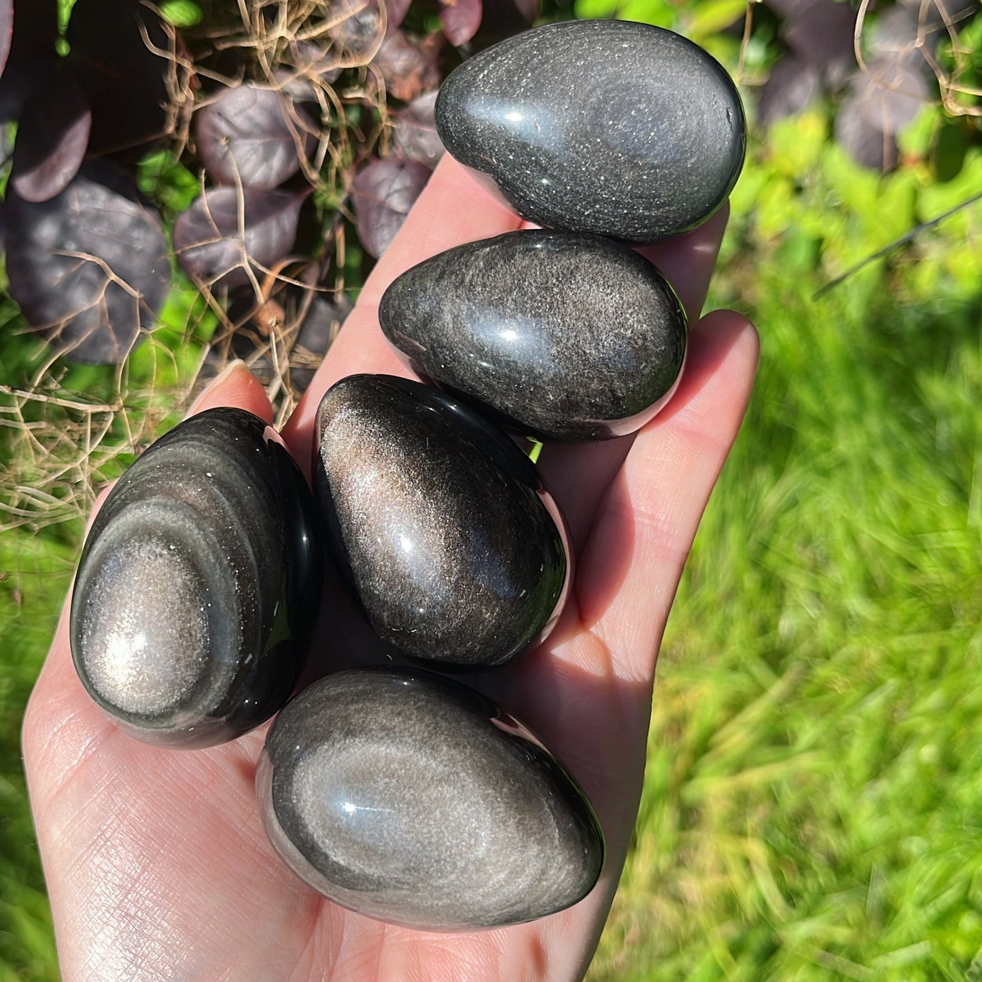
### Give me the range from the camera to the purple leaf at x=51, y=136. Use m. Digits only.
0.270

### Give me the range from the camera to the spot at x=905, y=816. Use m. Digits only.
0.306

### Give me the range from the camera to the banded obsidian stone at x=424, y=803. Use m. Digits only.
0.225

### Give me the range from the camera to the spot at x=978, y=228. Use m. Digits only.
0.309

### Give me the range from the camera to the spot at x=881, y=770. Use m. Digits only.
0.309

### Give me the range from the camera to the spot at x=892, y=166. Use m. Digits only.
0.295

